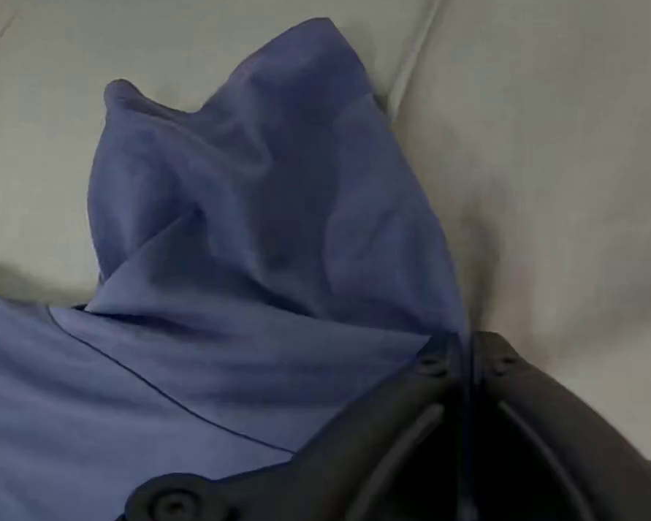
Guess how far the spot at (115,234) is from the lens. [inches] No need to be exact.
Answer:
7 inches.
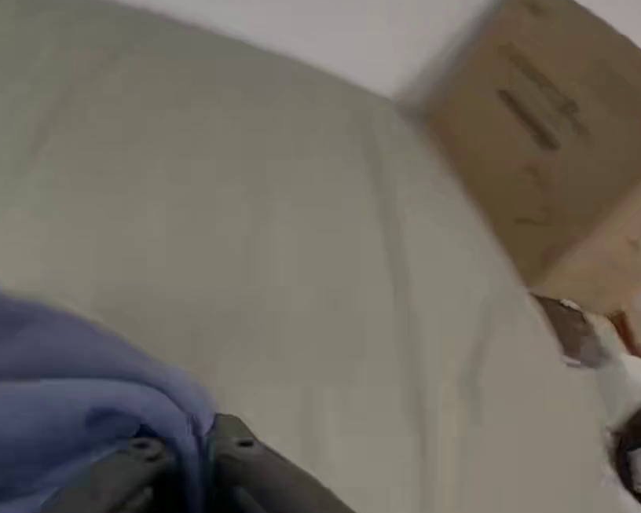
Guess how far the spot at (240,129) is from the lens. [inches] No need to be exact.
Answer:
25 inches.
